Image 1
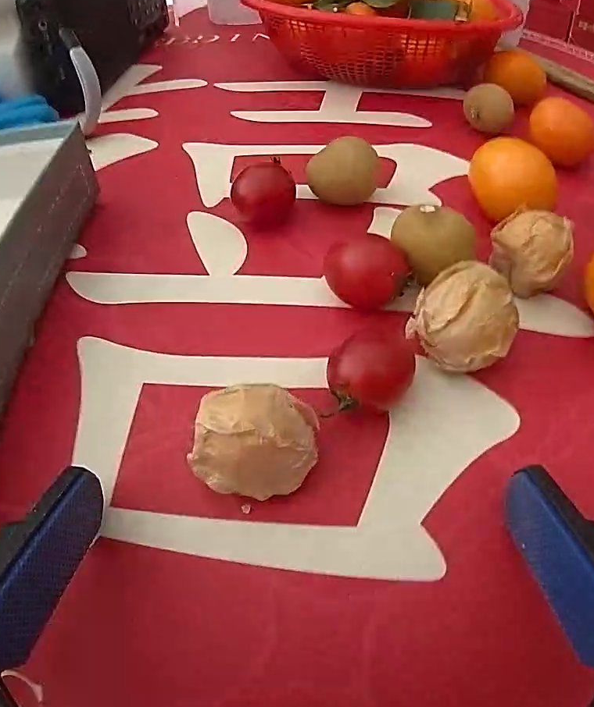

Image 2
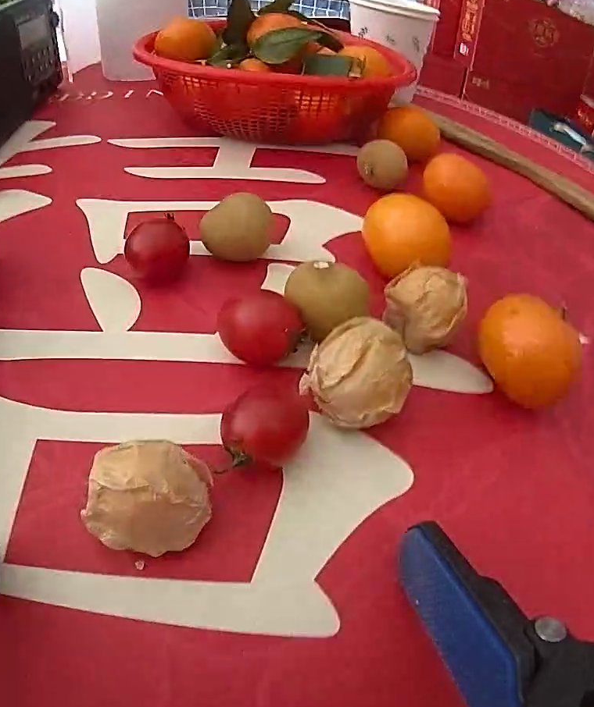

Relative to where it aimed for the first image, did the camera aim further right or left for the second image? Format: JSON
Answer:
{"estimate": "right"}
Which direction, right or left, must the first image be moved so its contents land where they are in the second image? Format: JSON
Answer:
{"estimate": "left"}
